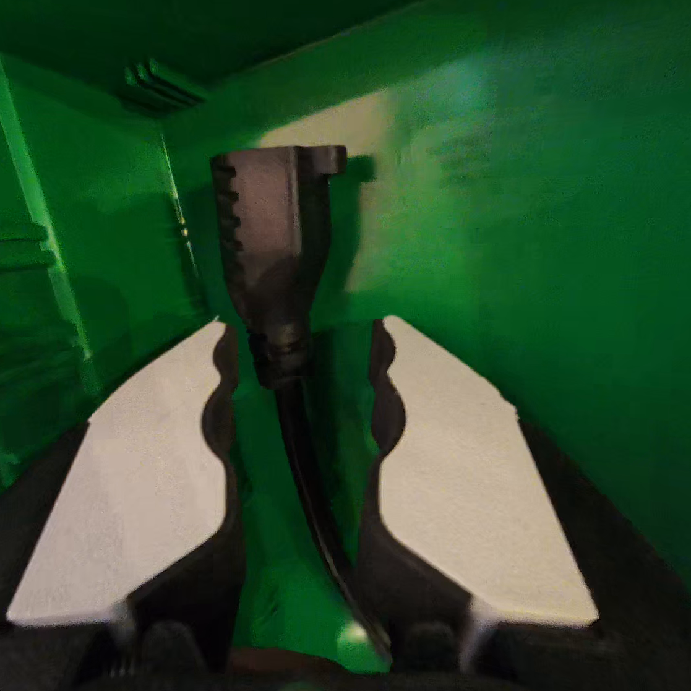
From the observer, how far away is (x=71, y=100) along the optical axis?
0.122m

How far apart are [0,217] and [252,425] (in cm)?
9.7

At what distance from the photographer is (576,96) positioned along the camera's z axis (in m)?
0.120

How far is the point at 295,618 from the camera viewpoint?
0.186m

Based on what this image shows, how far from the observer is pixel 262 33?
124 millimetres

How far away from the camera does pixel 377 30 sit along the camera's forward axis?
129 mm

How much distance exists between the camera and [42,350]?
0.109 m

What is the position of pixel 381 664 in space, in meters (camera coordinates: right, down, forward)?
(0.011, 0.117, 0.178)

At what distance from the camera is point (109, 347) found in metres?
0.124

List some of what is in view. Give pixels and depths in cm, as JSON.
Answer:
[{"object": "green bin", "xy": [611, 287], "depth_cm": 12.8}]

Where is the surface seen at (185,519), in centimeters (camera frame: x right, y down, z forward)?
(-2.4, 2.6, 7.0)

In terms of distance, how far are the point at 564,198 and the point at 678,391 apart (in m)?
0.055

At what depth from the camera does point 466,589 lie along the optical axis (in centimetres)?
6.4
